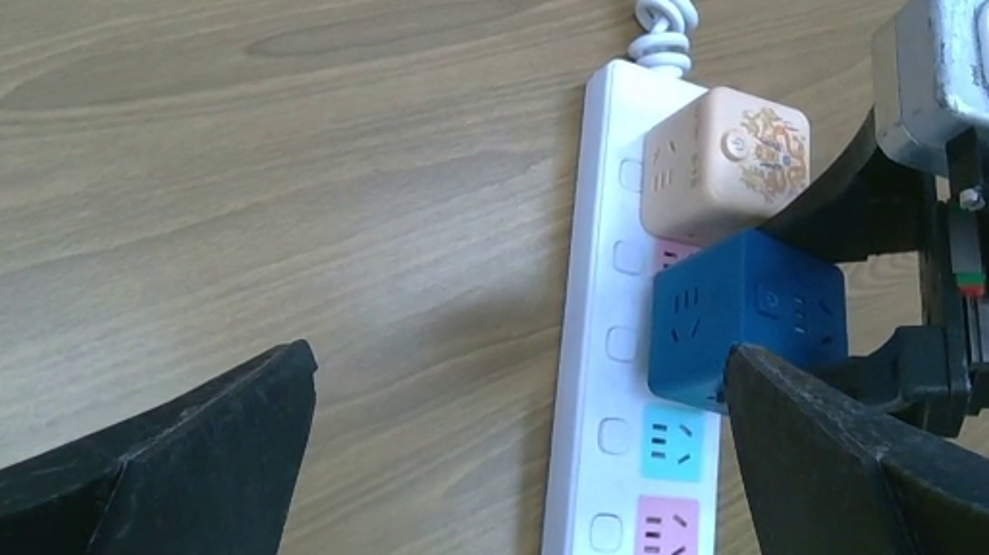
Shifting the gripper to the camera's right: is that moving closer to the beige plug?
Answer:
Yes
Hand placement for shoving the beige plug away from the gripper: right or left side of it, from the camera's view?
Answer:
Left
